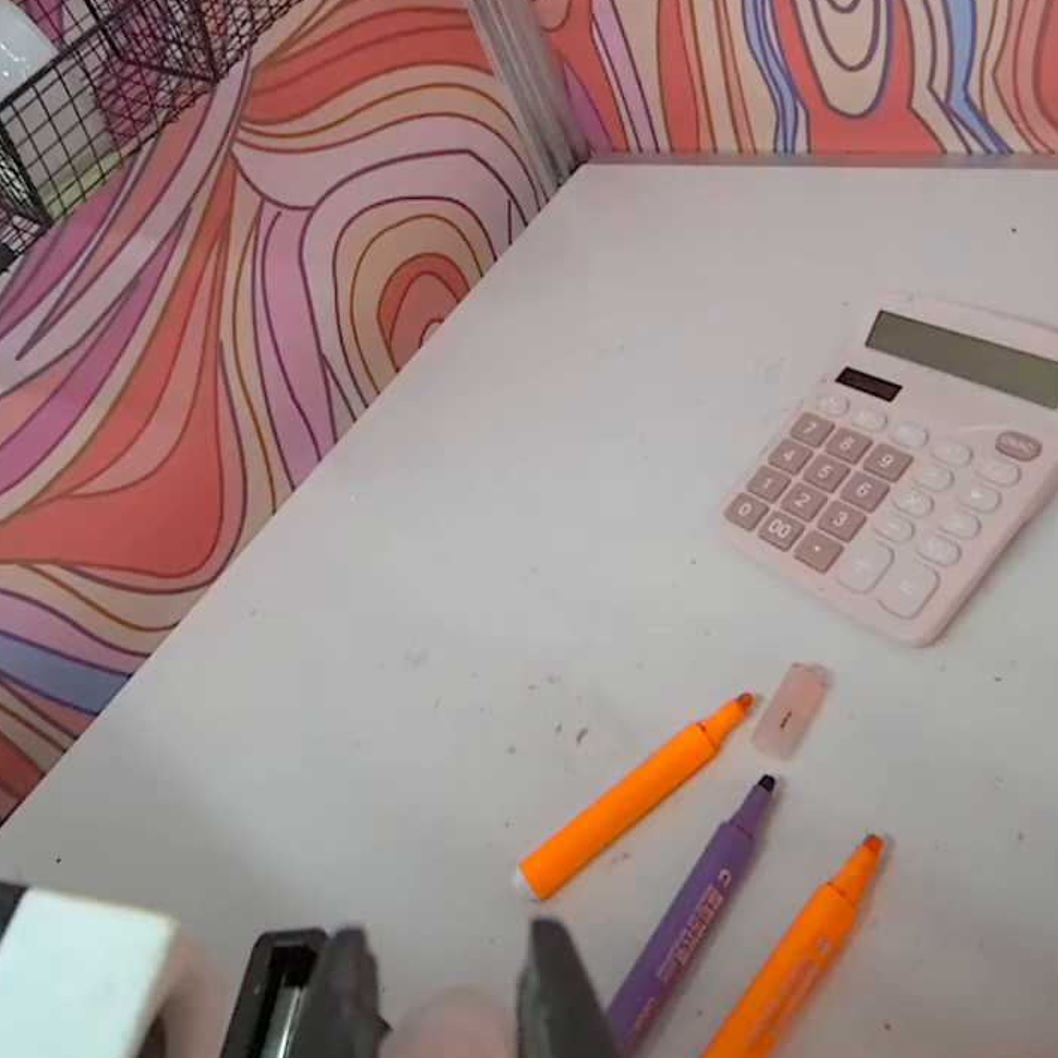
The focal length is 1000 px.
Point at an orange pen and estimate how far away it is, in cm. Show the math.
Pixel: (696, 741)
Edge pixels: (527, 886), (750, 695)
Size in the image = sqrt((750 - 527)^2 + (886 - 695)^2) = 294 px
Physical size: about 11.8 cm
Depth = focal length * physical size / size in the image = 1000 * 11.8 / 294 = 40.1 cm
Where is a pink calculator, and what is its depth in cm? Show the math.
Pixel: (916, 461)
Edge pixels: (816, 595), (1016, 320)
Size in the image = sqrt((1016 - 816)^2 + (595 - 320)^2) = 340 px
Physical size: about 14.9 cm
Depth = focal length * physical size / size in the image = 1000 * 14.9 / 340 = 43.8 cm
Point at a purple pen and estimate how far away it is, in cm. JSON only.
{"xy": [726, 861], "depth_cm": 37.9}
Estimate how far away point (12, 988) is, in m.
0.114
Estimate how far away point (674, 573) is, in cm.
49.8
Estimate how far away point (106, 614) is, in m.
0.699
